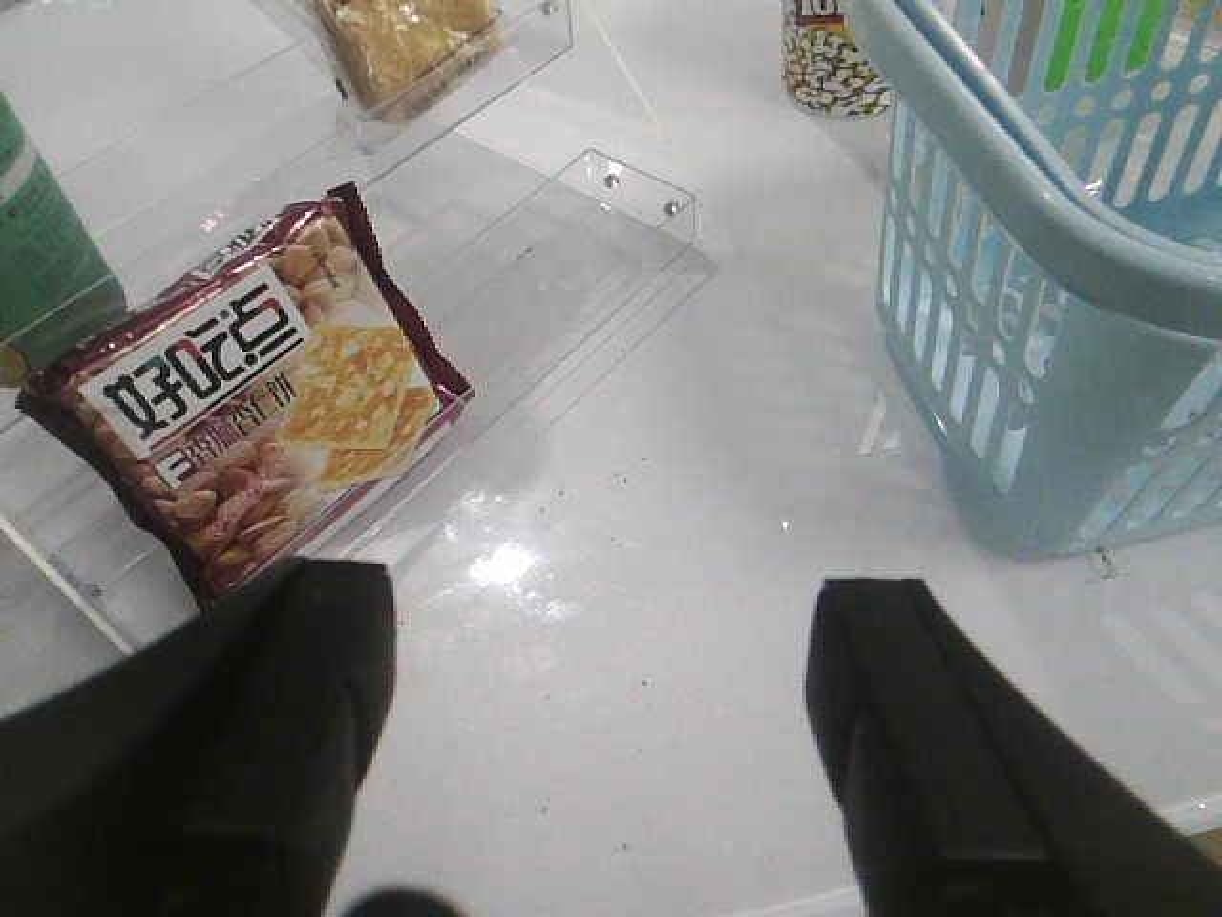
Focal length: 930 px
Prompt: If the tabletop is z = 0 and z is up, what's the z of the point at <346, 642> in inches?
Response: 10.6

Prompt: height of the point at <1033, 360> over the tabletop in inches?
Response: 4.1

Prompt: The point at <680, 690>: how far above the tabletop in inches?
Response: 0.0

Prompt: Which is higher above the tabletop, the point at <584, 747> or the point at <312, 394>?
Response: point at <312, 394>

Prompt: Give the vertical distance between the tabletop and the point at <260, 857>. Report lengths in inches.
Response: 11.1

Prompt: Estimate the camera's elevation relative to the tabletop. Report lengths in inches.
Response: 14.0

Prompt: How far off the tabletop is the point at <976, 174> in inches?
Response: 6.8

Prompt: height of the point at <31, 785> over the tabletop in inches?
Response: 11.4

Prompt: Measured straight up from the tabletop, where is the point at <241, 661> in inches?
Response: 10.8

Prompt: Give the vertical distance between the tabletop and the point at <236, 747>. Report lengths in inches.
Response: 10.9

